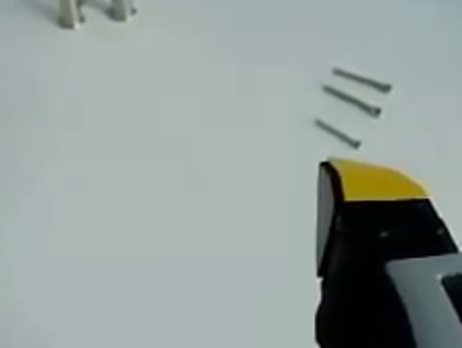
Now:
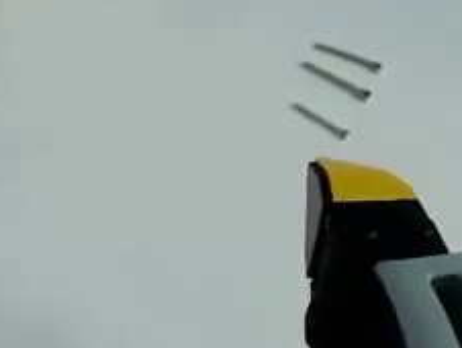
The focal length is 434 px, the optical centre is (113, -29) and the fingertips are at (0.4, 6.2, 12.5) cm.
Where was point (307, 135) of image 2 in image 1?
[323, 148]
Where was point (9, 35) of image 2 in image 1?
[59, 67]
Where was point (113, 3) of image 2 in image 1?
[154, 39]
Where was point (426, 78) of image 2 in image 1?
[440, 102]
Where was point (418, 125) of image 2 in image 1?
[424, 138]
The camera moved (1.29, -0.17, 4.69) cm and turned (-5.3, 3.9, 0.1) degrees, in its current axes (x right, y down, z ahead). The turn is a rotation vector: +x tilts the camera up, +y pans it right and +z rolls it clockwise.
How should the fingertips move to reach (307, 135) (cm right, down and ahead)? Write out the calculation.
Same point in image 1: (323, 148)
Lens distortion: too large to triangulate
Depth ≈ 21.9 cm
Right of the camera ≈ 11.2 cm
Down from the camera ≈ 9.4 cm
From the fingertips = (right, down, depth) - fingertips = (11.2, 9.4, 21.9) - (0.4, 6.2, 12.5) = (10.8, 3.2, 9.4) cm
Is that point where the fingertips would close? no
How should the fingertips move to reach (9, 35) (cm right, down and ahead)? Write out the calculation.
Same point in image 1: (59, 67)
Lens distortion: too large to triangulate
Depth ≈ 31.1 cm
Right of the camera ≈ -7.6 cm
Down from the camera ≈ 4.7 cm
From the fingertips = (right, down, depth) - fingertips = (-7.6, 4.7, 31.1) - (0.4, 6.2, 12.5) = (-8.0, -1.5, 18.6) cm
Is that point where the fingertips would close? no
